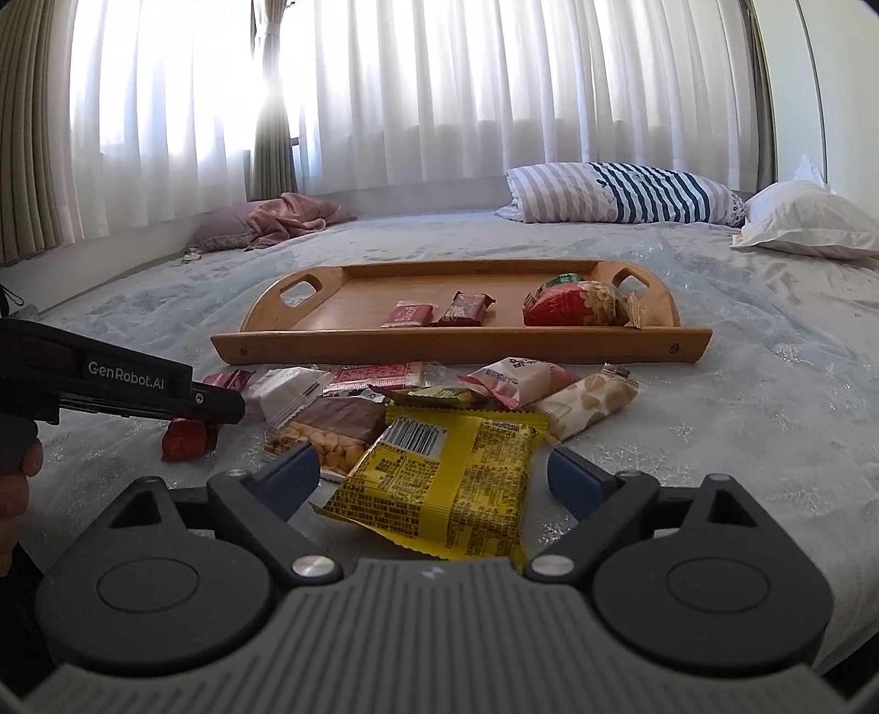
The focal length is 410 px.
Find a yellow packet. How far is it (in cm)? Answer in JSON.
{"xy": [440, 478], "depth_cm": 14.4}
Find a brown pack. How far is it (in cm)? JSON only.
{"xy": [335, 423], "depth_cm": 18.4}
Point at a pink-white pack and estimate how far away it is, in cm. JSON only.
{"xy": [517, 379], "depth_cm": 20.4}
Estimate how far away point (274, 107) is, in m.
1.518
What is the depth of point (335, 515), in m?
0.134
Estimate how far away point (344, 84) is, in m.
1.567
